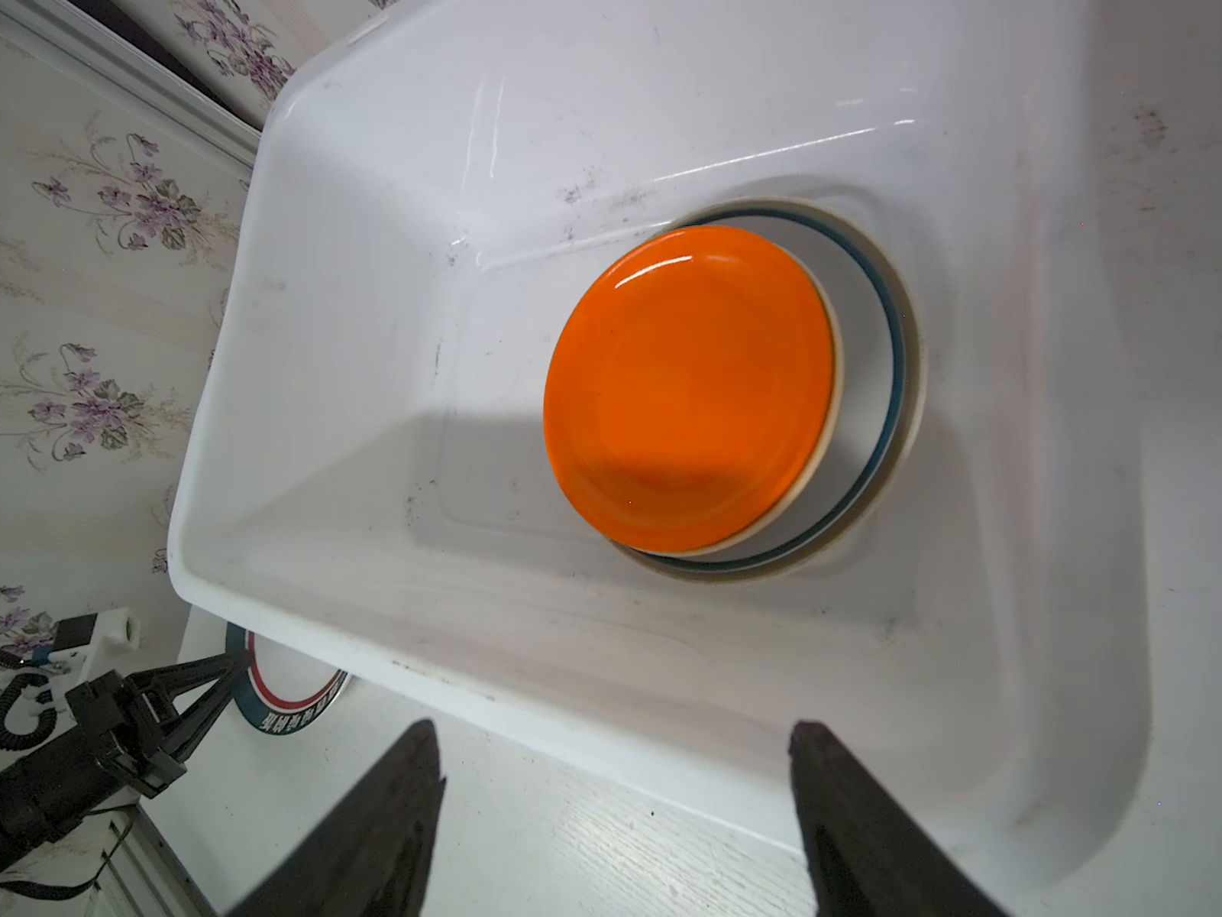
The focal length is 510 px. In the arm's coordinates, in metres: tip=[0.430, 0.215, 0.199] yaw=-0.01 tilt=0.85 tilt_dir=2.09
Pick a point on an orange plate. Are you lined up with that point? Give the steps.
Orange plate: at (689, 387)
Where the gripper would land if lowered vertically: (802, 652)
Offset right in the image ≈ -0.034 m
Offset up in the image ≈ 0.119 m
Image right, in the arm's axes = (cos(yaw), sin(yaw)) = (cos(-0.01), sin(-0.01)) = (1.000, -0.010)
Image up, in the arm's axes = (-sin(yaw), cos(yaw)) = (0.010, 1.000)
Move = offset right · image right + offset up · image up = -0.034 · (1.000, -0.010) + 0.119 · (0.010, 1.000) = (-0.033, 0.119) m
New position = tip + move = (0.430, 0.215) + (-0.033, 0.119) = (0.397, 0.334) m
Length of the move = √((-0.033)² + 0.119²) = 0.123 m
Lined up (within 0.02 m)? 0.123 ≥ 0.02, so no
